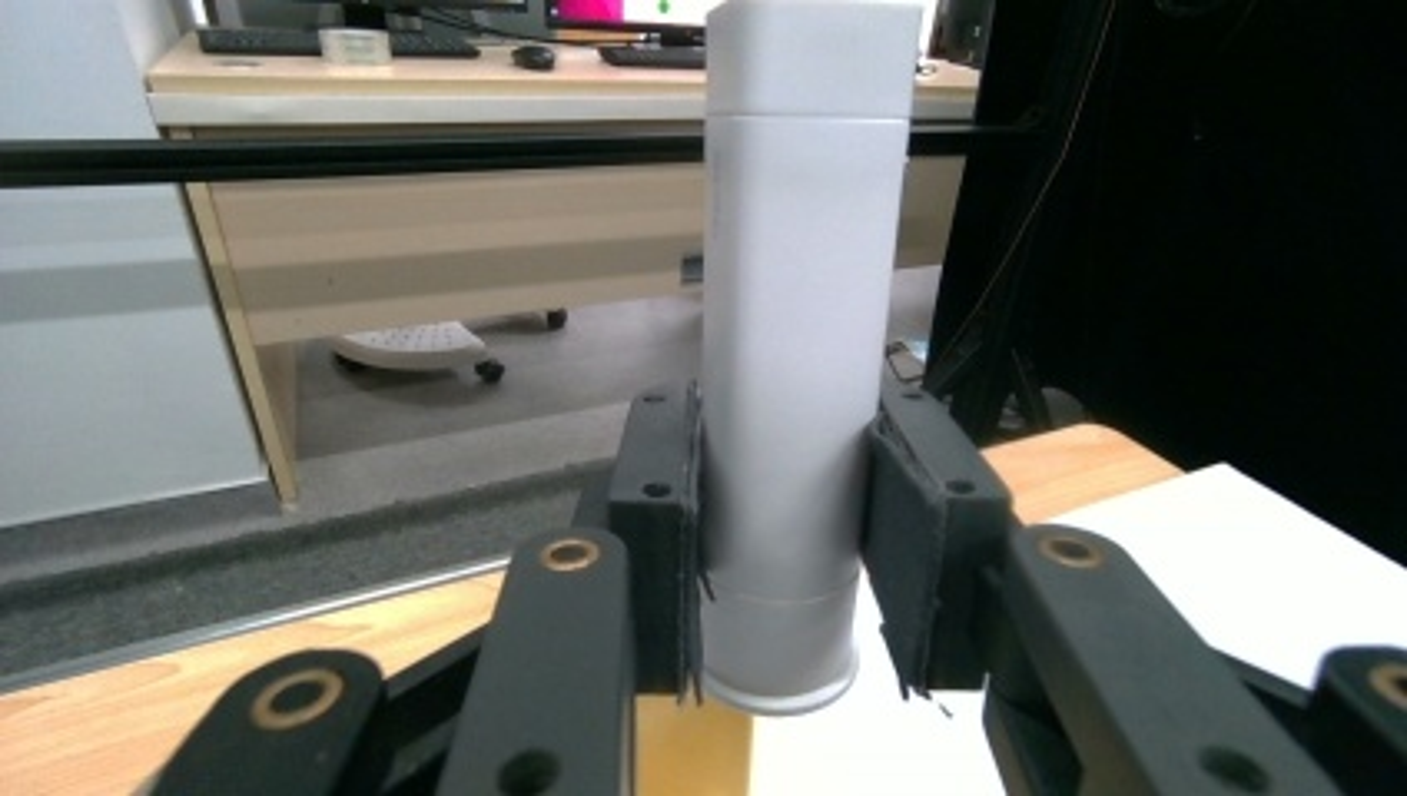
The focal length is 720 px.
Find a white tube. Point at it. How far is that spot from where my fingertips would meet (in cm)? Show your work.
Where the fingertips would meet: pixel (766, 445), depth ≈ 11.4 cm
White tube: pixel (808, 58), depth ≈ 7.5 cm
Ahead = object depth - fingertip depth = 7.5 - 11.4 = -3.9 cm
Right of the fingertips ≈ 0.1 cm
Down from the fingertips ≈ -4.3 cm
Straight-line distance = √(ahead² + right² + down²) = √((-3.9)² + 0.1² + (-4.3)²) = 5.8 cm
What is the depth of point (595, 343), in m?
1.94
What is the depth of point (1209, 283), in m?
1.25
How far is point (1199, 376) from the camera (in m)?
1.29
